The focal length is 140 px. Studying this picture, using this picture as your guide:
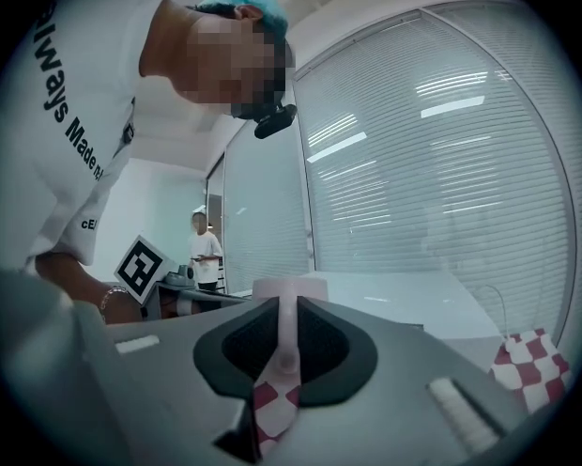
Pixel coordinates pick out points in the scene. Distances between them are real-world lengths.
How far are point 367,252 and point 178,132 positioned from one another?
386.0cm

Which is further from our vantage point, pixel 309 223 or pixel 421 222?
pixel 309 223

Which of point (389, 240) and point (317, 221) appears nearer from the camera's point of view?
point (389, 240)

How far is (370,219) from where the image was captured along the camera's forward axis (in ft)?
1.811

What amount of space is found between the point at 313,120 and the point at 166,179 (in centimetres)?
272.6

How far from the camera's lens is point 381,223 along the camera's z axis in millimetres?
517

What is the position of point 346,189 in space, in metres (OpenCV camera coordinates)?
(0.264, -0.206, 0.626)

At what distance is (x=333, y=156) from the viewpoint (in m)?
0.670

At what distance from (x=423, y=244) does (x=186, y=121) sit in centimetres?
405.8

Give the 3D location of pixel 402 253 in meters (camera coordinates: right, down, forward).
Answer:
(0.424, 0.079, 0.455)

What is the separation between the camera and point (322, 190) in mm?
721

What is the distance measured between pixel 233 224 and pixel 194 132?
2850 mm

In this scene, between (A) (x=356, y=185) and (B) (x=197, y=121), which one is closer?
(A) (x=356, y=185)

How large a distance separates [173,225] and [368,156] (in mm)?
2874

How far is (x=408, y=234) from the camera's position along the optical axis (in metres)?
0.439

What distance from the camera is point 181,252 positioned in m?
2.153

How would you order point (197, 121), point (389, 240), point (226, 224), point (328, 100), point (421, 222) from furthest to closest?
point (197, 121) → point (226, 224) → point (328, 100) → point (389, 240) → point (421, 222)

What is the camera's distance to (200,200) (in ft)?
8.068

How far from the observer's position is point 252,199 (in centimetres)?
117.0

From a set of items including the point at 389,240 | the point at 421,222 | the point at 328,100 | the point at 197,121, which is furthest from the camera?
the point at 197,121

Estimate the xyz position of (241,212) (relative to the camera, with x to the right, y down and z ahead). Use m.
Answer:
(-0.469, -0.191, 1.302)

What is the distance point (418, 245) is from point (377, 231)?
16.6 cm

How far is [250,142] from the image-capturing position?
1.270 metres
